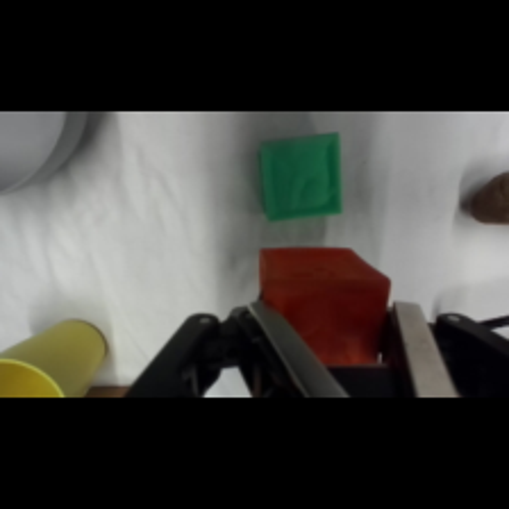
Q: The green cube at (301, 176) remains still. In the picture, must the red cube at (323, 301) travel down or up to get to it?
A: up
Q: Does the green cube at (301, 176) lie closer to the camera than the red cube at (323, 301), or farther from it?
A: farther
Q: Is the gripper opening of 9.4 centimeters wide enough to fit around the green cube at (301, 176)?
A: Yes.
